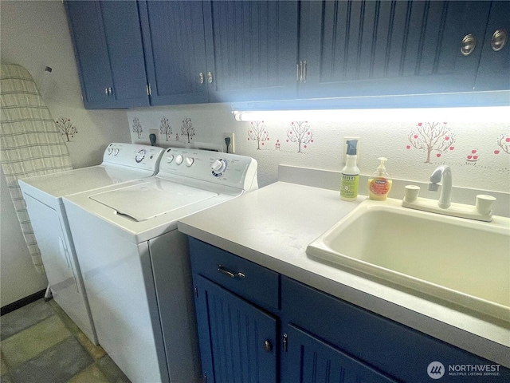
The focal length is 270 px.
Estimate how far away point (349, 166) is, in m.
1.148
